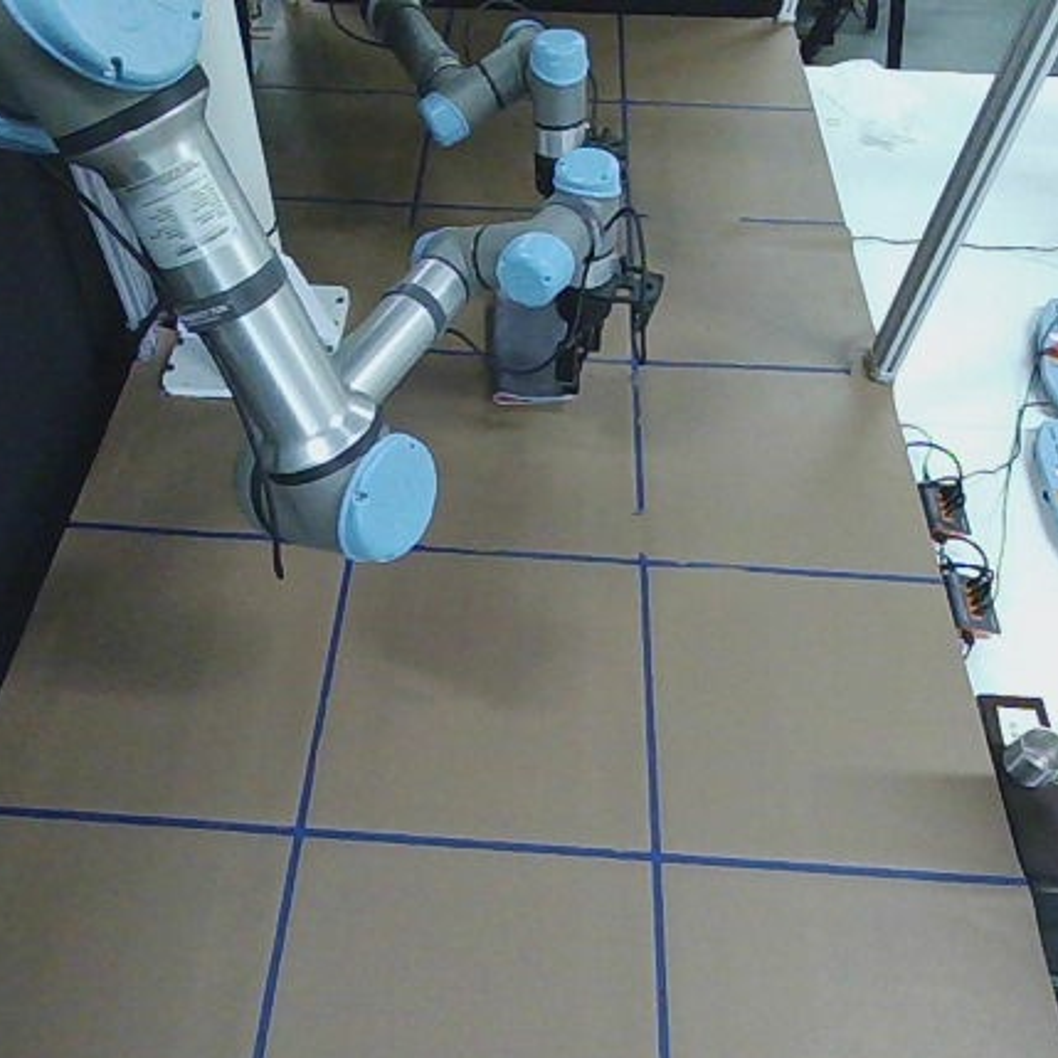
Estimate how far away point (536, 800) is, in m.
1.04
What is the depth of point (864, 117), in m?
2.09
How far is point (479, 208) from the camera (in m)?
1.71
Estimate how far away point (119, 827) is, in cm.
102.8
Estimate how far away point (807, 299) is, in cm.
156.5
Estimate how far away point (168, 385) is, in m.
1.42
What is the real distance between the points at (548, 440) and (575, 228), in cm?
39.7
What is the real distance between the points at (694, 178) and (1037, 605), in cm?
100.8
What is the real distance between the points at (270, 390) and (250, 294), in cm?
7.9
